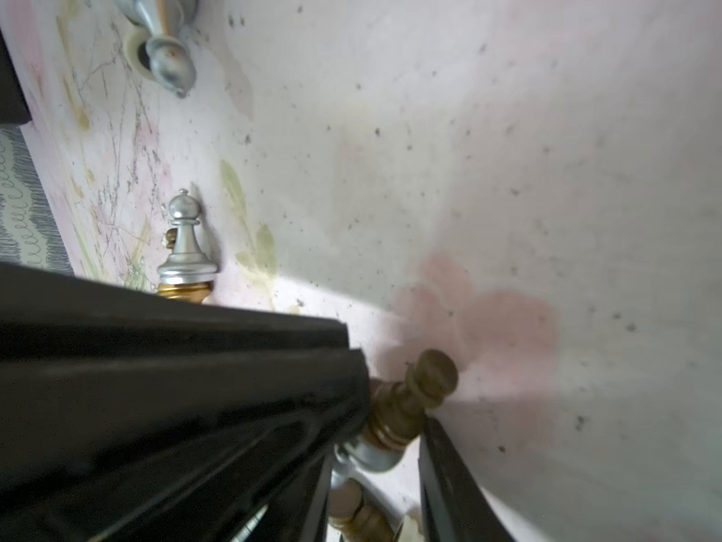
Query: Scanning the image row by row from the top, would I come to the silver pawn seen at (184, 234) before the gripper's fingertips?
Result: yes
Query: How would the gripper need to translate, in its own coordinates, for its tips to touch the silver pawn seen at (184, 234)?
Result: left: 92 millimeters, up: 34 millimeters and forward: 74 millimeters
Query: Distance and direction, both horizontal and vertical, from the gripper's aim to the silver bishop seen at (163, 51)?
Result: left: 68 millimeters and up: 102 millimeters
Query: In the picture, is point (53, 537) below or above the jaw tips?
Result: below
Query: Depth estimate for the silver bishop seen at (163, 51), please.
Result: 97 millimeters
